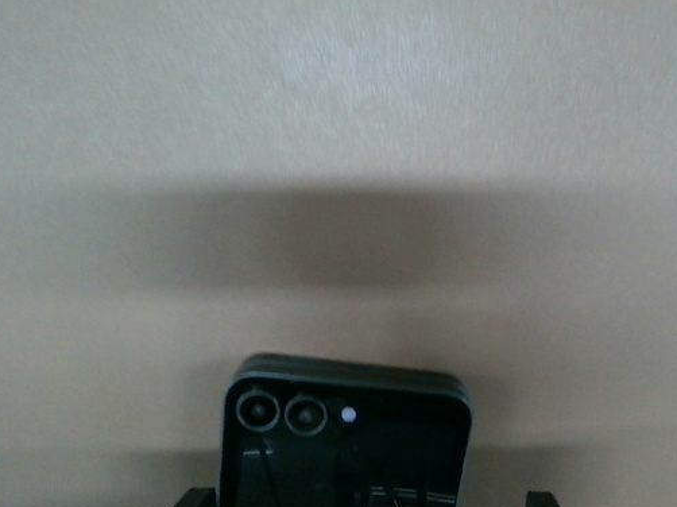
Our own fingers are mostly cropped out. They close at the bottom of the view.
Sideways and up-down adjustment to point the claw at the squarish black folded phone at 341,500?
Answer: Left 0.8 cm; up 0.6 cm
